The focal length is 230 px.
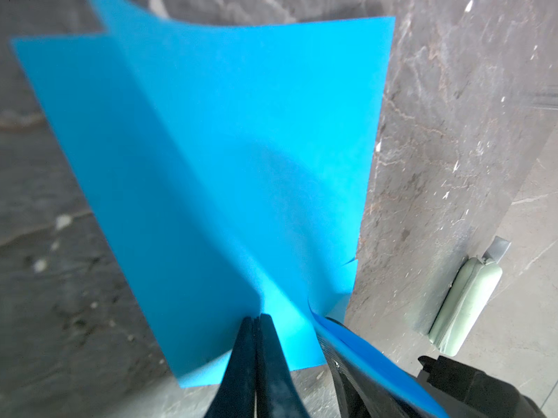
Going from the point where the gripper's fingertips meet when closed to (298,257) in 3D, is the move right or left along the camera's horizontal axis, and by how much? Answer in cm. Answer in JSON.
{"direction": "right", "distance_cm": 1.8}

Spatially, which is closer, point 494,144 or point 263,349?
point 263,349

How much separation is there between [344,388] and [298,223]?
107 mm

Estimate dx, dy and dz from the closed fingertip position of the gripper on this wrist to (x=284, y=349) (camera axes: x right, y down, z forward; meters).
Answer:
(0.013, 0.019, 0.025)

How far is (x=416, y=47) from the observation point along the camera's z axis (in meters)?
0.10

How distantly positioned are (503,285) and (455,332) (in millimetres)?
258

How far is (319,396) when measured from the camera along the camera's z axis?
7.66 inches

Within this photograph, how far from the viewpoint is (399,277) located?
0.21 meters

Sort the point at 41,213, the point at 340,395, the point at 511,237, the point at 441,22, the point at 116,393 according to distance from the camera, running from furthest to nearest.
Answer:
1. the point at 511,237
2. the point at 340,395
3. the point at 441,22
4. the point at 116,393
5. the point at 41,213

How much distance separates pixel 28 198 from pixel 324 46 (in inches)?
3.11

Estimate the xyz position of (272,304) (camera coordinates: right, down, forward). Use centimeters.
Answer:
(-0.3, 3.7, 10.0)

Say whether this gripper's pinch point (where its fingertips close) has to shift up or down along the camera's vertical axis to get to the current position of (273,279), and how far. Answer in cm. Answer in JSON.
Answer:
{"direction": "up", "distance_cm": 2.1}

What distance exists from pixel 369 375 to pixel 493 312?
67.1 centimetres

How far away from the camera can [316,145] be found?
8.1 centimetres

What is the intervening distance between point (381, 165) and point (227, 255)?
0.09 metres

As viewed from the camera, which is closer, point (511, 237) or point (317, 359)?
point (317, 359)

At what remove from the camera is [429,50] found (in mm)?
108

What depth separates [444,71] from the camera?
12.5 cm

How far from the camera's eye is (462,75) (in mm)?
143

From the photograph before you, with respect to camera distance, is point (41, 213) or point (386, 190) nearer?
point (41, 213)

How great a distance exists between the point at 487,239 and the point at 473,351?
0.868ft

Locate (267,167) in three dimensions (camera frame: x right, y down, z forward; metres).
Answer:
(-0.004, -0.012, 0.071)

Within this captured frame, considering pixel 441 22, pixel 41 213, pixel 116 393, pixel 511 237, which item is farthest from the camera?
pixel 511 237

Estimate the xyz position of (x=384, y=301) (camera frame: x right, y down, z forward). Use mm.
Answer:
(87, 72, 211)

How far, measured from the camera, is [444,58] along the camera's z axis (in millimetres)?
120

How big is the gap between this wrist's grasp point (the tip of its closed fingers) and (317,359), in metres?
0.08

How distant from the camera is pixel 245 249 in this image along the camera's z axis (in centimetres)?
7.8
